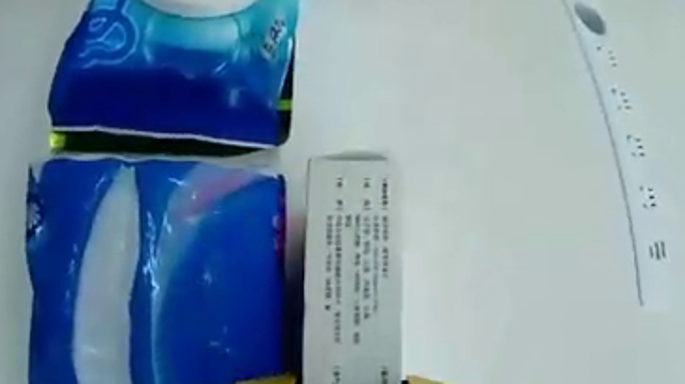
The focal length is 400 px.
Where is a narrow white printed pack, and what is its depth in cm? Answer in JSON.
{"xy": [350, 274], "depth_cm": 11.2}
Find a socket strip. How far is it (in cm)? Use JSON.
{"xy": [616, 133], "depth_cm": 25.6}
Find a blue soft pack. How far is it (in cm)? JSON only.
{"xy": [156, 311], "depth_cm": 9.4}
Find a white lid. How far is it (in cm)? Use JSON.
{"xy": [194, 2], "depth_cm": 11.4}
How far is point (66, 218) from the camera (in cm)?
9.5
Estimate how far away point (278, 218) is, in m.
0.13
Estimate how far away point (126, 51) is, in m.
0.11
